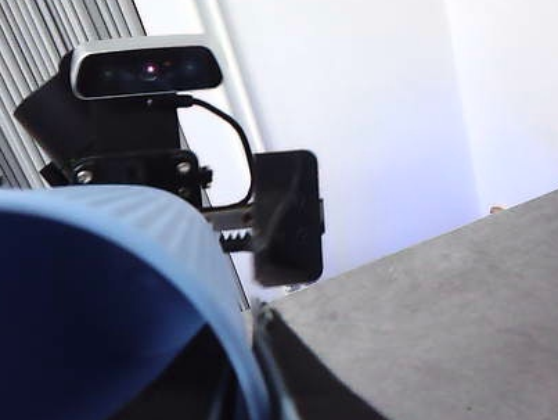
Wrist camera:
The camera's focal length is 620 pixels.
From the lens, the surface at (273, 119) is about 1.54 m away.
Relative to the camera, the surface at (515, 47) sits at a depth of 1.31 m.
Looking through the camera, the surface at (385, 272) is about 0.97 m away.
In camera coordinates, the surface at (417, 203) has a depth of 1.67 m.
Along the camera's viewing axis, the surface at (398, 337) is 0.83 m out.
The surface at (90, 361) sits 0.18 m from the camera.
The camera's distance to the surface at (486, 49) comes out to 1.40 m.
